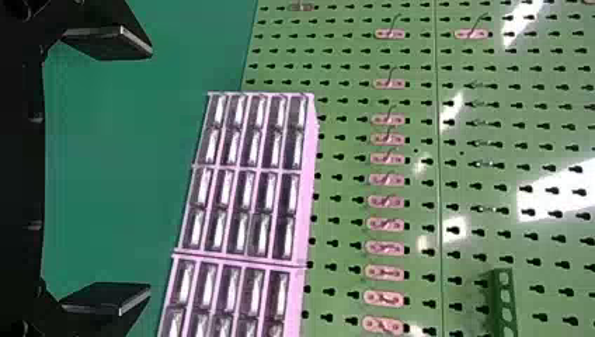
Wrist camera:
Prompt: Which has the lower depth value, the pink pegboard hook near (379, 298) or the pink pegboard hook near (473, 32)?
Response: The pink pegboard hook near (379, 298) sits closer.

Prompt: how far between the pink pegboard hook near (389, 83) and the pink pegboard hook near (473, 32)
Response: About 0.254 m, straight-line.

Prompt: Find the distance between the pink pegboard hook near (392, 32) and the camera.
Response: Maybe 0.791 m.

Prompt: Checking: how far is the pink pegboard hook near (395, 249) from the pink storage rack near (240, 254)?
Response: Close to 0.322 m.

